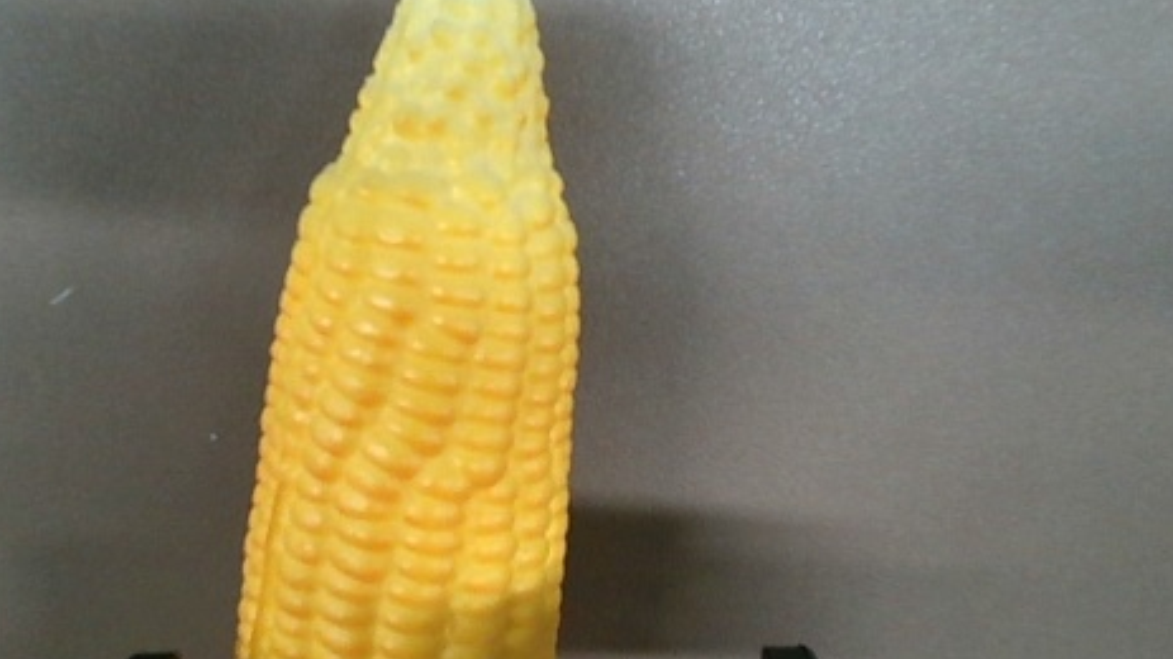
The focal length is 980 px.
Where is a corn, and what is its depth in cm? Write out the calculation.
Pixel: (401, 569)
Edges: (264, 410), (569, 441)
Span in the image = √((569 − 264)² + (441 − 410)²) = 307 px
True span ≈ 3.9 cm
Depth = focal length × true span ÷ span in the image = 980 × 3.9 ÷ 307 = 12.4 cm
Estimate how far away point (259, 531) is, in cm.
12.7
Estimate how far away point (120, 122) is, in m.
0.152
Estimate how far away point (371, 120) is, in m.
0.122
